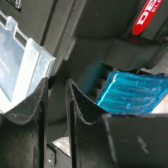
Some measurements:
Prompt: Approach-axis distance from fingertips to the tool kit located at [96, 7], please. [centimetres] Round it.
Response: 2cm.

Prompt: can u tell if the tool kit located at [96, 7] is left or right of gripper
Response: Right.

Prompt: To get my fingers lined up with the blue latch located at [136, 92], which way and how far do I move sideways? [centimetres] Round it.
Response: Right: 8cm.

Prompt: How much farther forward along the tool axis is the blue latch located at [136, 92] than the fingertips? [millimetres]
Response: 6mm.

